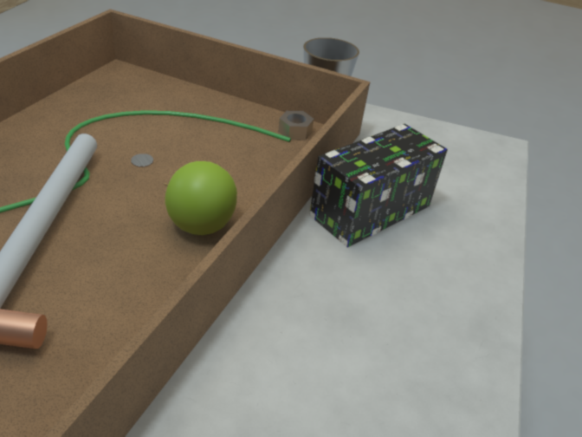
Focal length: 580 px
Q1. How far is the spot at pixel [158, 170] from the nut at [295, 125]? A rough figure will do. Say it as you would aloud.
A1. eighteen centimetres

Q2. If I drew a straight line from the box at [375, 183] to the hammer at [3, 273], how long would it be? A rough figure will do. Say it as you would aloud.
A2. thirty-four centimetres

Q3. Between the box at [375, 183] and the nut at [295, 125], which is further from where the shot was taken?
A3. the nut

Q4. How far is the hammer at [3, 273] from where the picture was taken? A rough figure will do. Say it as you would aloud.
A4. forty-seven centimetres

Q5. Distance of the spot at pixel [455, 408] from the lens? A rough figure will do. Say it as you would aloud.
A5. forty-six centimetres

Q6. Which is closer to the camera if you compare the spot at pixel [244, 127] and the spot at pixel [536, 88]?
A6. the spot at pixel [244, 127]

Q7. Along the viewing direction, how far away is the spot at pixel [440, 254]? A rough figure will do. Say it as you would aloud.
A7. sixty centimetres

